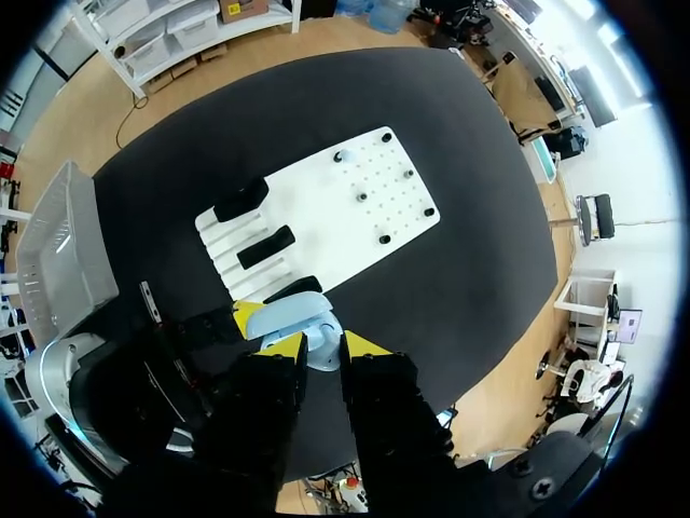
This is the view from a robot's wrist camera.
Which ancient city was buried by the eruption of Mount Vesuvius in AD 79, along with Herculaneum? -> Pompeii
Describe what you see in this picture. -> A wide-angle view looks past a gripper at a dark tabletop with a white board holding black pieces and pegs, a light-coloured basket to the left, and a cluttered room around it.
Pixel column 249, row 139 — depth? -> About 26.6 cm
What's farther from the viewpoint: the point seen at column 356, row 227 or the point seen at column 289, row 317? -> The point seen at column 356, row 227
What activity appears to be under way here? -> Handling a pale blue object with a gripper
which one closer to camera, pixel column 479, row 386 or pixel column 284, row 267? -> Pixel column 284, row 267
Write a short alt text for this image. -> A robot gripper with yellow-edged fingers works over a white board on a black table.
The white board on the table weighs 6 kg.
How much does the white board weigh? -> 6 kg
